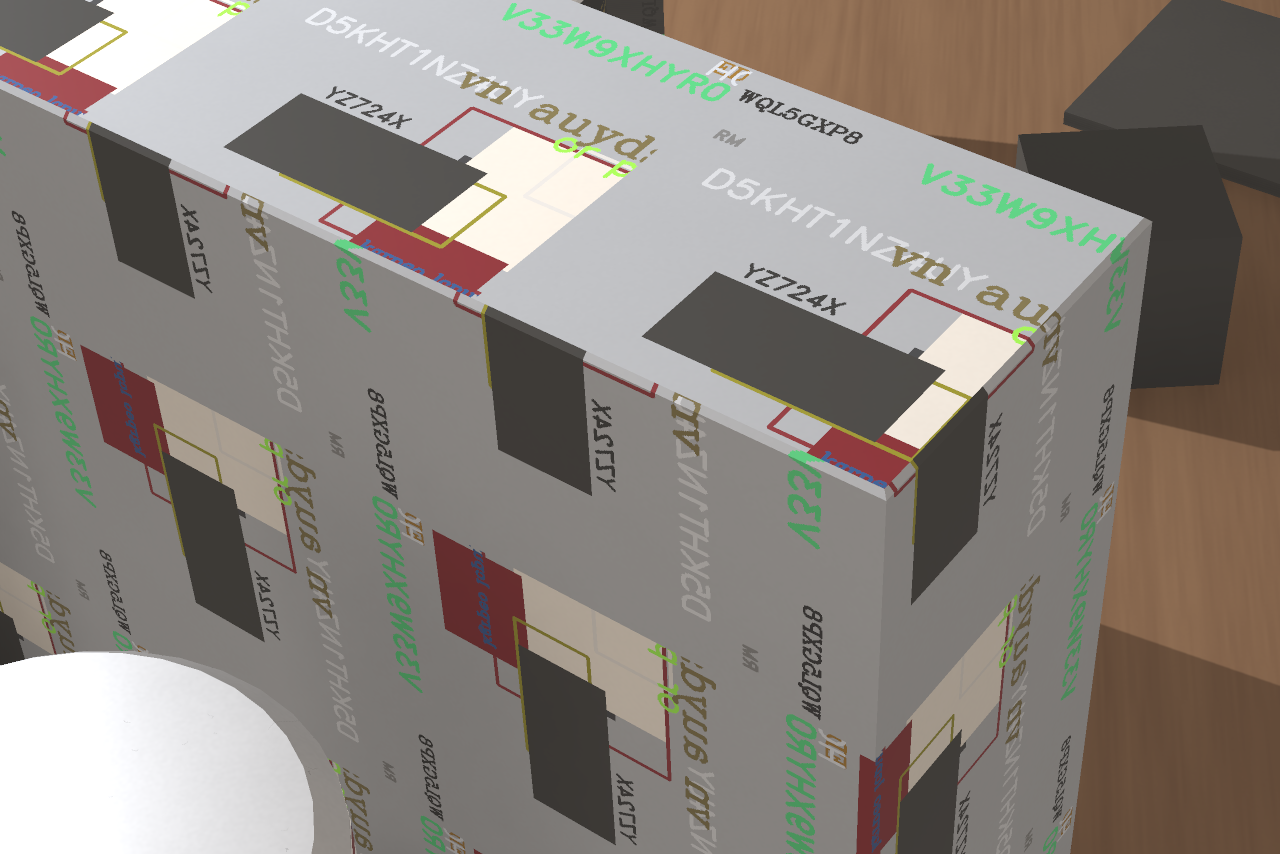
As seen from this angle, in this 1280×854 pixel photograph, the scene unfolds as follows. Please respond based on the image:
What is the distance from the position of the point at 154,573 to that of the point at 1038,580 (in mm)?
148

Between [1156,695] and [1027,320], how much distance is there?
181 millimetres

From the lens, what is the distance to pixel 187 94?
0.333m

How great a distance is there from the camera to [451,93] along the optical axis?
331 millimetres

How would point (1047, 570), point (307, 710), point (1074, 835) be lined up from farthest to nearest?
1. point (1074, 835)
2. point (307, 710)
3. point (1047, 570)

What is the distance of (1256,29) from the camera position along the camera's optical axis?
2.001ft

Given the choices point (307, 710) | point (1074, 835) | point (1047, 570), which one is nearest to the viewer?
point (1047, 570)

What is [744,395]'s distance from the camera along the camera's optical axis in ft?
0.927

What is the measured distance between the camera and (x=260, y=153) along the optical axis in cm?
32.2

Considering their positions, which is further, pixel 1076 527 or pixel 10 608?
pixel 10 608

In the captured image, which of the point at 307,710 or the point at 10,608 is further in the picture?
the point at 10,608

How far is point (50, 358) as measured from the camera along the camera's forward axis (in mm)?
373

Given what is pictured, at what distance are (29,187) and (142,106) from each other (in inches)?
1.07

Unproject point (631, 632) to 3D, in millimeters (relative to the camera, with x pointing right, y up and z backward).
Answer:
(-1, -27, -316)

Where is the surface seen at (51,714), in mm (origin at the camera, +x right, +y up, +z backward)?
(-75, -37, -312)

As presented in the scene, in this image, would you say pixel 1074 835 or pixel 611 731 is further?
pixel 1074 835

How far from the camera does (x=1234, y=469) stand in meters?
0.497

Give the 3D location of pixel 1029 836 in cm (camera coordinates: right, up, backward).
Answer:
(5.9, -6.2, -36.7)

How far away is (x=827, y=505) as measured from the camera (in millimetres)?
277

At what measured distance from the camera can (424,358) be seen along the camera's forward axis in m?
0.310

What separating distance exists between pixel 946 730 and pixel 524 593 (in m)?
0.059

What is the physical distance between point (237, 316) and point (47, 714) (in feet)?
0.195

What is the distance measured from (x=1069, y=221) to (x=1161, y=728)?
0.554ft
